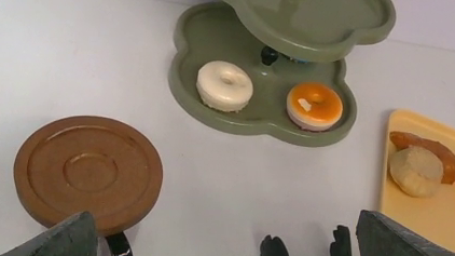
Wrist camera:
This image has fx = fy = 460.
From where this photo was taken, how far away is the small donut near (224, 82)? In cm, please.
Around 56.1 cm
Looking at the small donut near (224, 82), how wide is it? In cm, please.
Around 7.0 cm
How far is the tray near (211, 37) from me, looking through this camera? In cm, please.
Around 64.7 cm
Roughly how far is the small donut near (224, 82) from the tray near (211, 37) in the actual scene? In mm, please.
Around 119 mm
